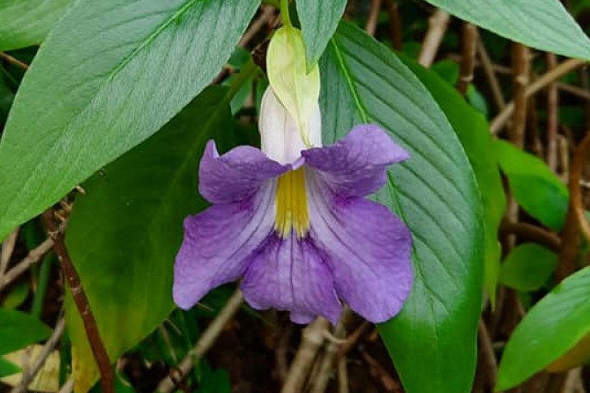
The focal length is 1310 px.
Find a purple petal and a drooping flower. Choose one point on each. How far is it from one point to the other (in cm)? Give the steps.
Purple petal: at (363, 253), depth ≈ 36.1 cm
Drooping flower: at (299, 223), depth ≈ 37.6 cm
Gap in the image plane ≈ 1.9 cm
Depth gap = 37.6 - 36.1 = 1.5 cm
Distance = sqrt(gap in the image plane^2 + depth gap^2) = sqrt(1.9^2 + 1.5^2) = 2.4 cm
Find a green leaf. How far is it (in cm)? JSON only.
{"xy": [429, 224], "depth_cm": 36.9}
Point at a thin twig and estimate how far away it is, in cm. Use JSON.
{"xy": [95, 351], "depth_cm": 39.4}
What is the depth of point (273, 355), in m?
0.565
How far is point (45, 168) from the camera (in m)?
0.336
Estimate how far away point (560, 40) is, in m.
0.349
